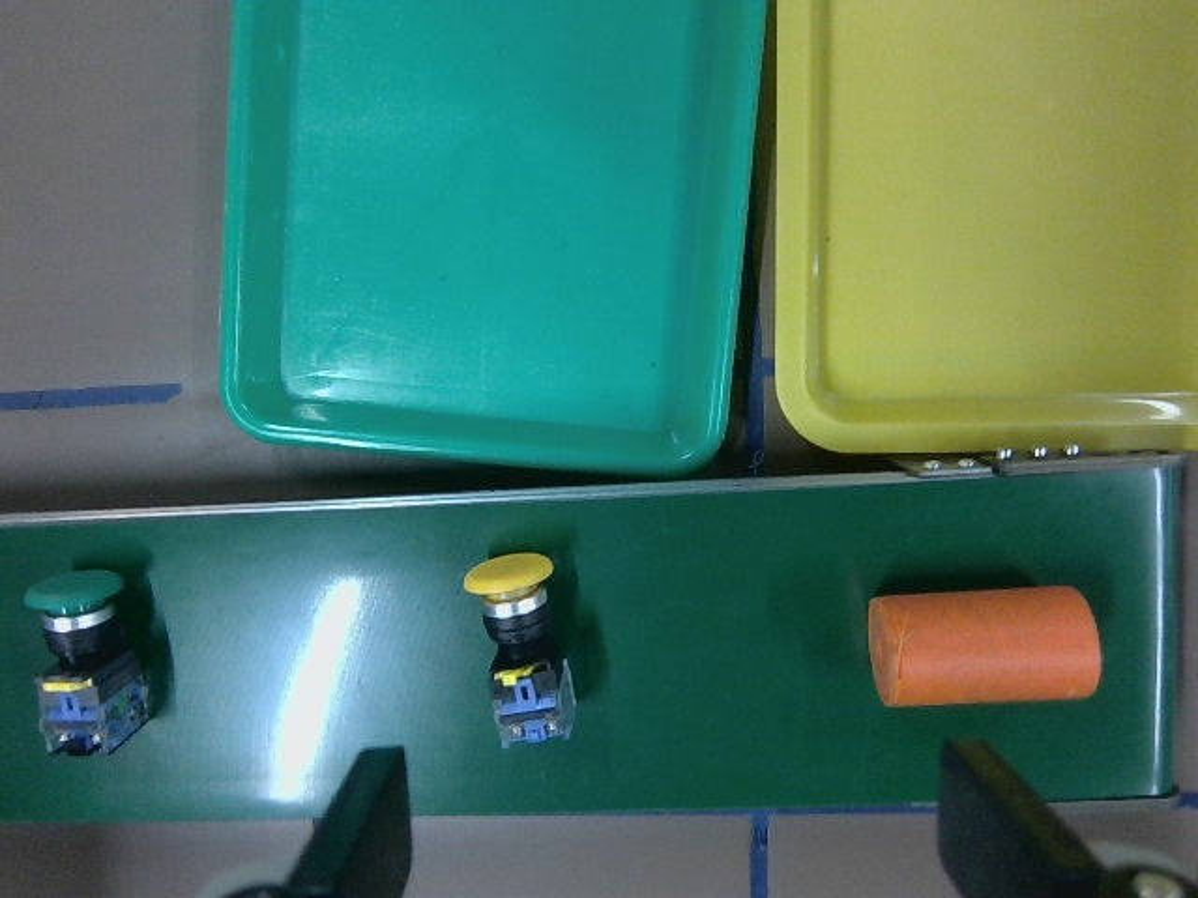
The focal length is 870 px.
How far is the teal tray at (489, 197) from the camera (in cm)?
42.1
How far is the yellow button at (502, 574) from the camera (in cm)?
37.1
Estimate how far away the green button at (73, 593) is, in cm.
37.6
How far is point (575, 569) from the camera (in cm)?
38.8
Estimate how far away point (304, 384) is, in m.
0.45
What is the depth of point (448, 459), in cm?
43.3
